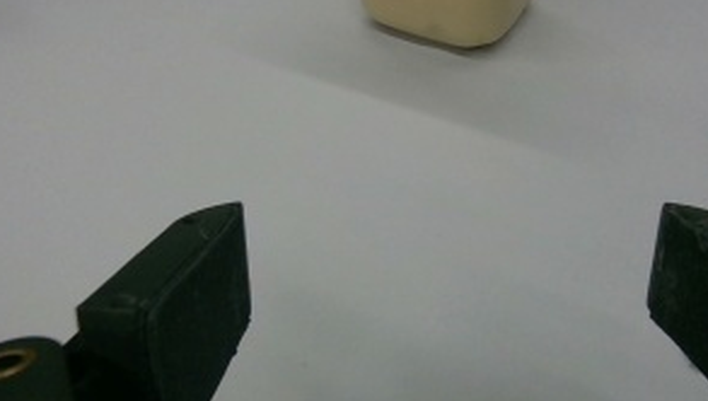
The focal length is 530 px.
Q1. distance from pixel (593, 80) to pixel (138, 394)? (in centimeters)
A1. about 24.6 cm

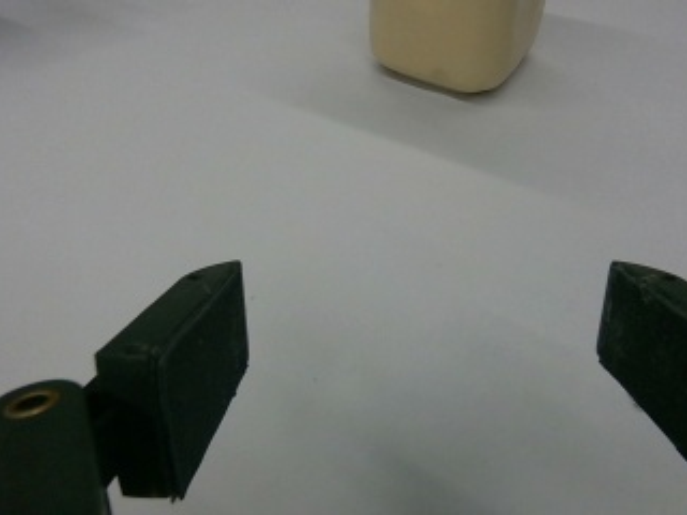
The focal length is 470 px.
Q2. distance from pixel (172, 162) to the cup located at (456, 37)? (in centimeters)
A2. about 15.3 cm

